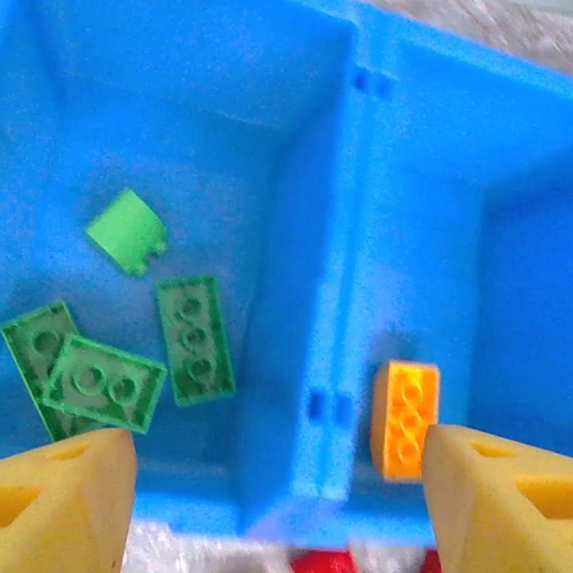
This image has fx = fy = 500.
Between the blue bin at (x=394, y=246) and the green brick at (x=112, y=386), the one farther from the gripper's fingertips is the blue bin.
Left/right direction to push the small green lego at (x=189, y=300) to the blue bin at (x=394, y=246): right.
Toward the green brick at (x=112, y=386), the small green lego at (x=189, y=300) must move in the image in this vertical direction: down.
